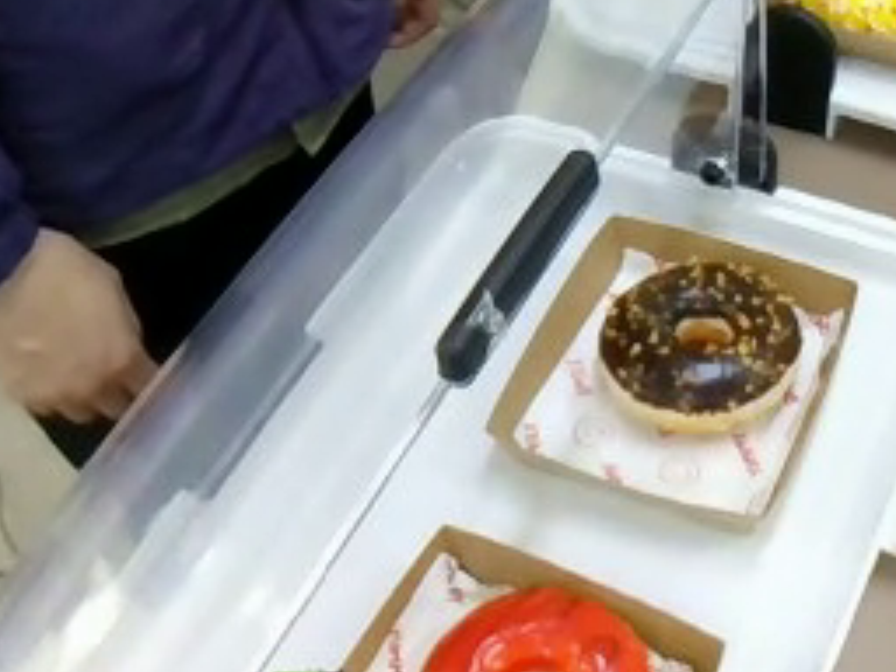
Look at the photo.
(1) How wide should I open the fingers to get around the chocolate donut seen at (701, 341) in millimeters? Roughly is fine.
Solution: Probably around 91 millimetres.
(2) If I drew a straight line from the chocolate donut seen at (701, 341) to the red donut seen at (561, 645), how long would it be in millimeters? Roughly is fine.
Solution: Around 169 millimetres.
(3) What depth would a depth sensor at the camera report for the red donut seen at (561, 645) in millimeters? Roughly is fine.
Solution: About 472 millimetres from the camera.
